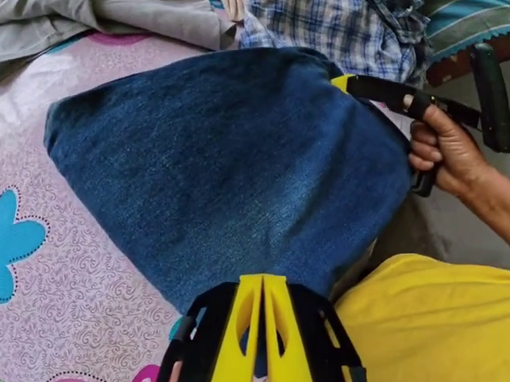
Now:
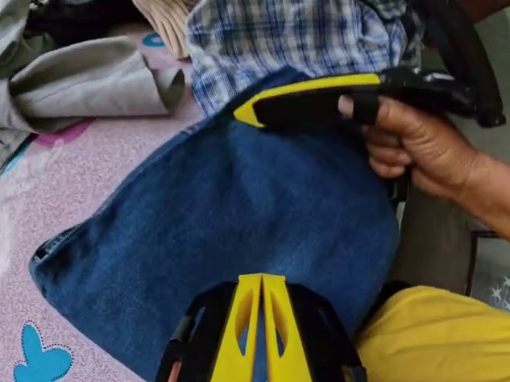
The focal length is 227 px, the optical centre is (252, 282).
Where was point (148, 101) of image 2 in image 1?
[209, 34]
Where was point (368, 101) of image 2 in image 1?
moved
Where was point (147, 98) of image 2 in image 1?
[209, 31]
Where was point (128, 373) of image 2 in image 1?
[111, 263]
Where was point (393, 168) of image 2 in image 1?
moved
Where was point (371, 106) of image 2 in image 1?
moved
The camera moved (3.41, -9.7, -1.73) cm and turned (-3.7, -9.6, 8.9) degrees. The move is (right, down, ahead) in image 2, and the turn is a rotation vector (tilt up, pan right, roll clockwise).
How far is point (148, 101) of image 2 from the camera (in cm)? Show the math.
Match in image 1: (209, 34)
Lens distortion: too large to triangulate
Depth ≈ 16.1 cm
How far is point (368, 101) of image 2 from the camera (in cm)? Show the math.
Match in image 1: it moved, so can't triangulate
Depth ≈ 10.7 cm
